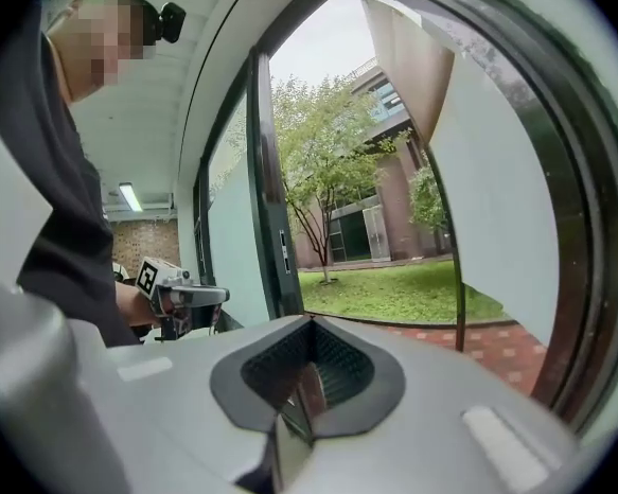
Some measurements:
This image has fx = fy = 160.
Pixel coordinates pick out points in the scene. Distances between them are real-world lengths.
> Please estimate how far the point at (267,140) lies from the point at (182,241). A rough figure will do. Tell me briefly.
Looks like 2.7 meters.
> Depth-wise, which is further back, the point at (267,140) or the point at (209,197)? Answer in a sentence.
The point at (209,197) is further away.
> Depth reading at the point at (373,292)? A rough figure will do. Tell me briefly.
Close to 3.3 meters.
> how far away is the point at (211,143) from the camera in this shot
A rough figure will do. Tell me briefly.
Looks like 1.4 meters.
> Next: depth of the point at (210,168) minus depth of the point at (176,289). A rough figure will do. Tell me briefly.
Estimated 1.4 meters.
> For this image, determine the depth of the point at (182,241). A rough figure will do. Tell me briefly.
Estimated at 2.4 meters.
